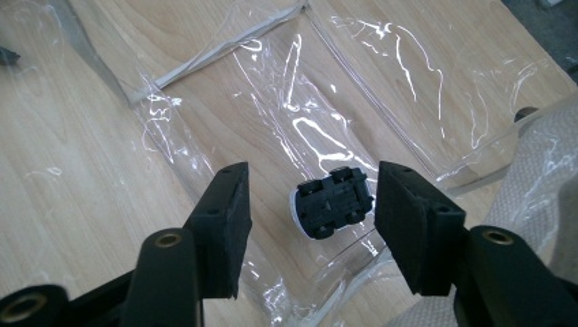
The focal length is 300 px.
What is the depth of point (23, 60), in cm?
25.7
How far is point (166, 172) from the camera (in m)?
0.25
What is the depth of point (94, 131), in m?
0.25
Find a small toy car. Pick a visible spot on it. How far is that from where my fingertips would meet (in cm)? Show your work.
Where the fingertips would meet: pixel (312, 180), depth ≈ 11.2 cm
Small toy car: pixel (334, 203), depth ≈ 21.6 cm
Ahead = object depth - fingertip depth = 21.6 - 11.2 = 10.4 cm
Right of the fingertips ≈ 2.5 cm
Down from the fingertips ≈ 2.3 cm
Total distance = √(ahead² + right² + down²) = √(10.4² + 2.5² + 2.3²) = 10.9 cm
